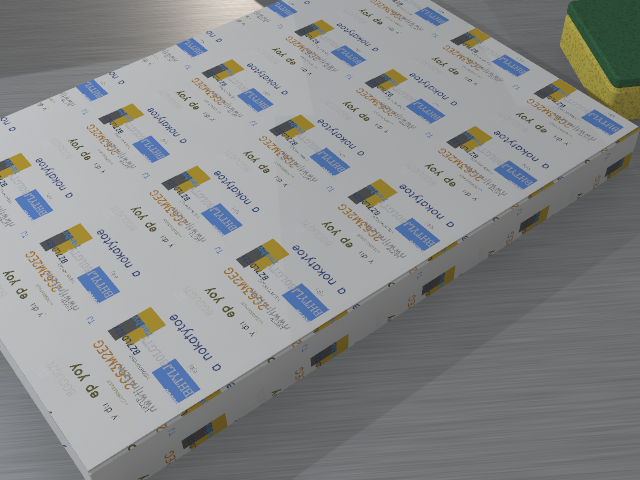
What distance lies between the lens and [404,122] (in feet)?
1.198

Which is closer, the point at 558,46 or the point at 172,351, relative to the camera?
the point at 172,351

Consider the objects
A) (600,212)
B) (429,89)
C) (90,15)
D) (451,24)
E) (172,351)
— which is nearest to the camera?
(172,351)

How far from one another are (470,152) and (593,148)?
0.161 feet

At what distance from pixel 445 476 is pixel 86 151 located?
18.9 centimetres

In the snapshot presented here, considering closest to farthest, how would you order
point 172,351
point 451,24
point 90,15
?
point 172,351, point 451,24, point 90,15

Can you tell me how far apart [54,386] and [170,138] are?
122mm

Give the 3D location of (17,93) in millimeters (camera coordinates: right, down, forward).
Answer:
(-142, -69, 417)

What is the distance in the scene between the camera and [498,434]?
11.29 inches

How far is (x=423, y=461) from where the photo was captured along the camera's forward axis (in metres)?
0.281

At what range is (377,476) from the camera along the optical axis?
277mm

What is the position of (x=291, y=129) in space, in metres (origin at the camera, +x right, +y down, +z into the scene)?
(-0.012, -0.045, 0.363)

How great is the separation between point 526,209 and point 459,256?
35 millimetres

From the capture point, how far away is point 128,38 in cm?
44.7

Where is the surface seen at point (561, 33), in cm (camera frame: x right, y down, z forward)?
(12.1, -10.3, 44.5)

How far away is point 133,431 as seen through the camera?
0.266m

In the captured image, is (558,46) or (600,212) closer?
(600,212)

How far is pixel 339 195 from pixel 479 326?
0.234 ft

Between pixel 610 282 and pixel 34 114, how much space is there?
0.793ft

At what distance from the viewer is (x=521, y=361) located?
12.07 inches

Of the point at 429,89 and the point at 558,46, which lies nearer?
the point at 429,89

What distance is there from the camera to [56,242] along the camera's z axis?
321 millimetres

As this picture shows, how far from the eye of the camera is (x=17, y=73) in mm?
428
